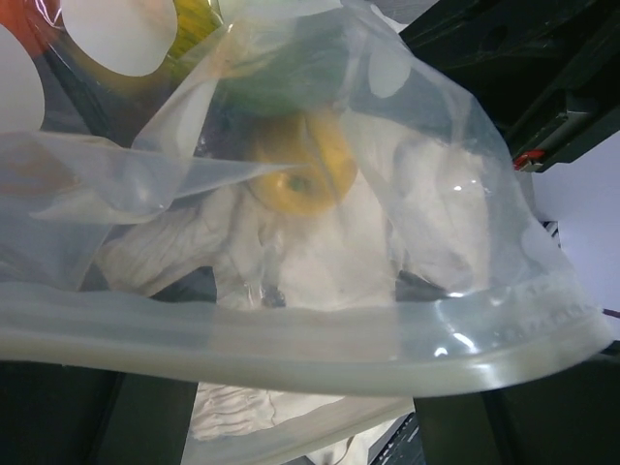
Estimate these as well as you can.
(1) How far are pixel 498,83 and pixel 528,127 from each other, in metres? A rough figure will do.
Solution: 0.02 metres
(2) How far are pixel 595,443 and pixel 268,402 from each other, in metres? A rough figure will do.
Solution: 0.18 metres
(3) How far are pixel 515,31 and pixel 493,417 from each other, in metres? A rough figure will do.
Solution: 0.11 metres
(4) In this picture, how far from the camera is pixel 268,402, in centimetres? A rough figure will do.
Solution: Looks like 21 centimetres.
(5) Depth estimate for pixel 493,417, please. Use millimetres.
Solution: Roughly 71 millimetres from the viewpoint.
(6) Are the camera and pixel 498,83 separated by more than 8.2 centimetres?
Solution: yes
